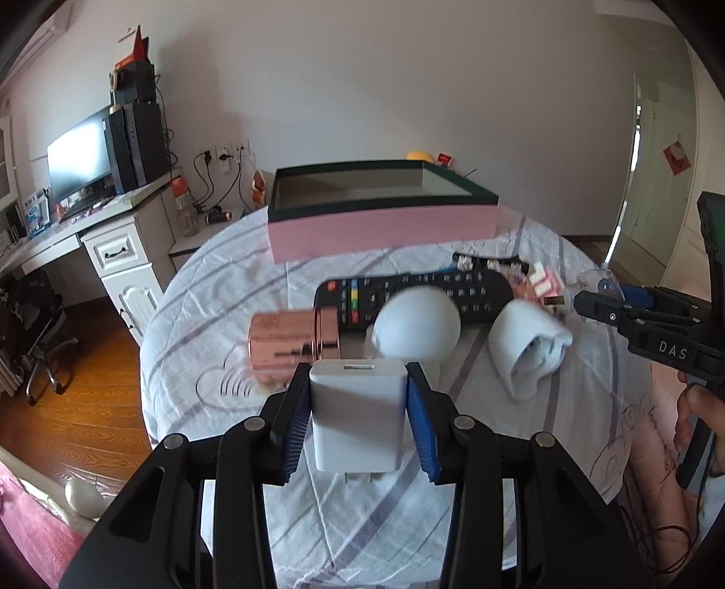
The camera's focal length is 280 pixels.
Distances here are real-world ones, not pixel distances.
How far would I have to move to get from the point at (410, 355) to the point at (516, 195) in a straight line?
~2.006 meters

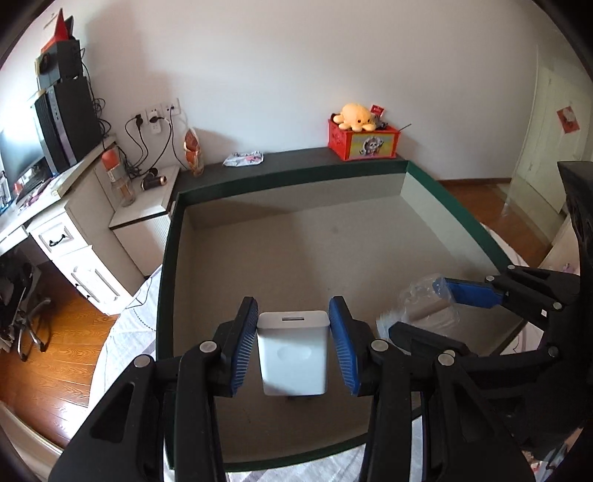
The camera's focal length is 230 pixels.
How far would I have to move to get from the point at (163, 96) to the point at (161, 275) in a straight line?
~1.069 meters

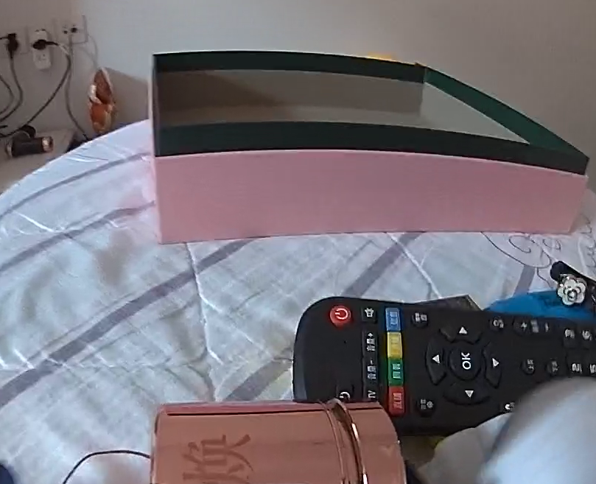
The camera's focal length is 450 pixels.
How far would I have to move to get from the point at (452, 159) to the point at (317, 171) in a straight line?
~0.079 meters

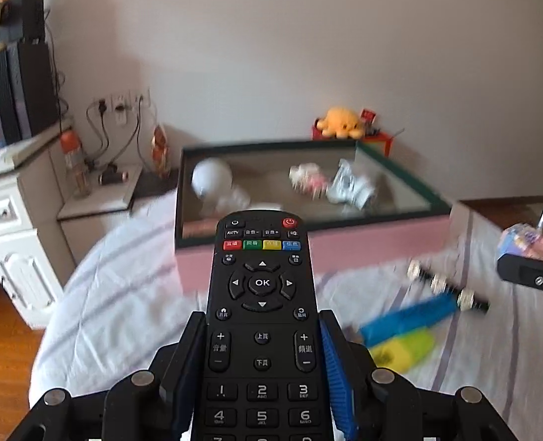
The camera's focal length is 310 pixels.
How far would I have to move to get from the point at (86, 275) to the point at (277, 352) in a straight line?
~0.258 meters

